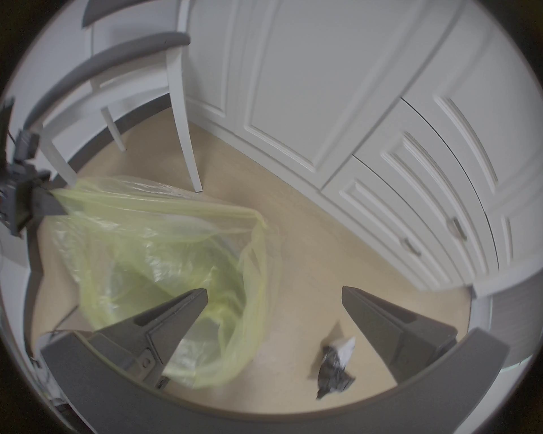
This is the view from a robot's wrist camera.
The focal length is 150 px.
[request] Along the viewing direction, how far away is pixel (225, 177)? Report lengths in cm.
[reply] 52.9 centimeters
[request] How far away does pixel (280, 223) sit from the point where this was shot? Report lengths in cm.
[reply] 50.4 centimeters
[request] Estimate the distance from the camera to pixel (256, 145). Report lengths in cm.
[reply] 51.0 centimeters
[request] Is the camera closer to pixel (237, 145) than to pixel (272, 322)?
[reply] No
